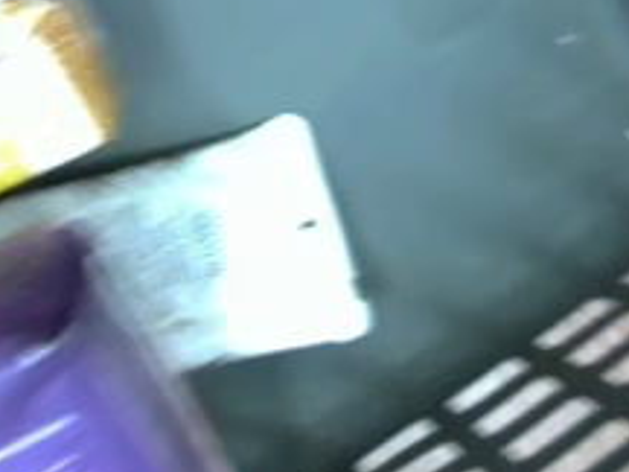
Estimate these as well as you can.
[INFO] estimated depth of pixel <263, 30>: 32 centimeters.
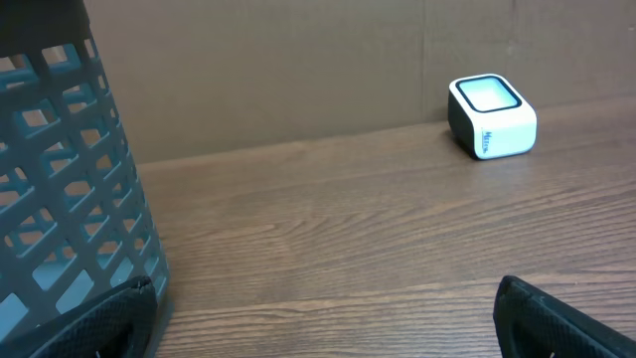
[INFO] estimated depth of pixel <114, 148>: 23 centimeters.
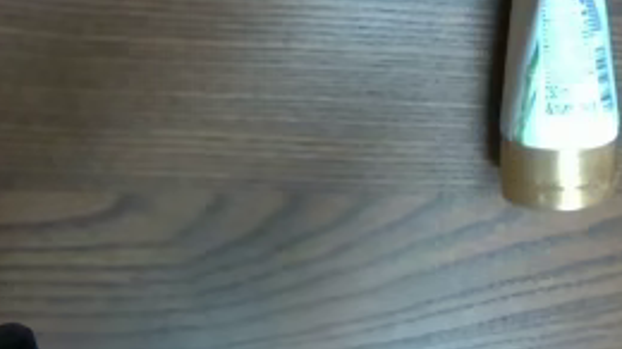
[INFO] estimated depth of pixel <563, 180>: 29 centimeters.
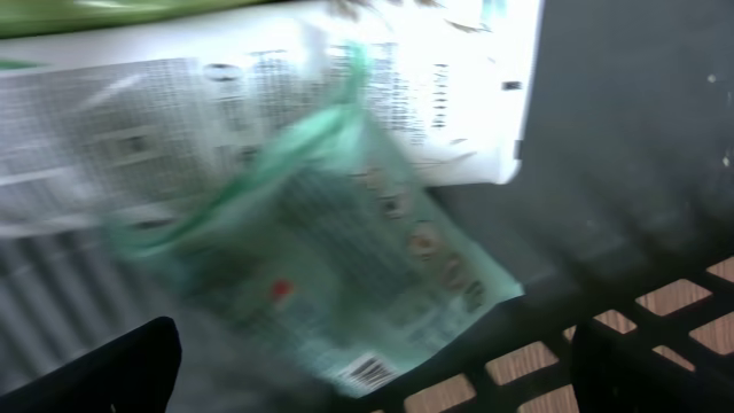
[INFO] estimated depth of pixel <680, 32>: 16 centimeters.
